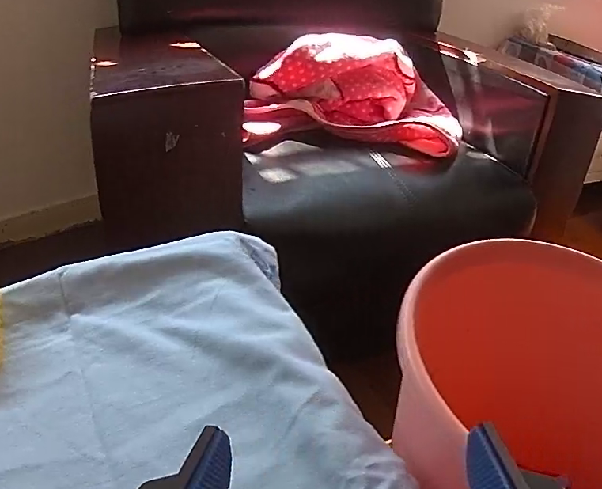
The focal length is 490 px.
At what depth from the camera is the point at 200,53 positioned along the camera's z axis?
0.693 meters

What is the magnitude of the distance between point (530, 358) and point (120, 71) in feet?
1.940

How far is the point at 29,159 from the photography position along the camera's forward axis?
113.7cm

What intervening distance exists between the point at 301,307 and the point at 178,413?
0.484m

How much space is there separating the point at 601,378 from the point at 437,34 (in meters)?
1.061

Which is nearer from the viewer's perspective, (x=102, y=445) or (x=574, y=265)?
(x=102, y=445)

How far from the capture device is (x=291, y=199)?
2.277 ft

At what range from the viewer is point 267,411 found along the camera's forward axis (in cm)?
24.2

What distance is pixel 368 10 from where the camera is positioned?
1083 millimetres

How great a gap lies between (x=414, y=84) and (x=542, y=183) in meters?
0.390

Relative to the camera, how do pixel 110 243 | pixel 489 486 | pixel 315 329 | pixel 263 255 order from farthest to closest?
pixel 315 329
pixel 110 243
pixel 263 255
pixel 489 486

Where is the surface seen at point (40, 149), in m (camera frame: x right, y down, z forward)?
(-0.683, -0.265, 1.138)

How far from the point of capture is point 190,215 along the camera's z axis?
606 millimetres

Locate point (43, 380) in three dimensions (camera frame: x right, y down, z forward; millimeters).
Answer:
(-153, 74, 250)

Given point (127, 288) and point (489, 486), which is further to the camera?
point (127, 288)

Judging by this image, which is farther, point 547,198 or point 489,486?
point 547,198

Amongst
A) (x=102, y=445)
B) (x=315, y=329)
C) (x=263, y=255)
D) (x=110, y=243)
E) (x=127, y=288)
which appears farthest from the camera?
(x=315, y=329)

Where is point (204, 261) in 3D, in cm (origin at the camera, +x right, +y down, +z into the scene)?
(-6.6, 1.1, 33.1)

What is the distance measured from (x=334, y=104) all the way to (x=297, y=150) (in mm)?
151

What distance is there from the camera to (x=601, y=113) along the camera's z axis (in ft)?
2.628

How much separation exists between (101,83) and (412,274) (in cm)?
54.5

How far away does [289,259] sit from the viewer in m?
0.677

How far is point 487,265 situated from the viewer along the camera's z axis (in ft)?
1.053
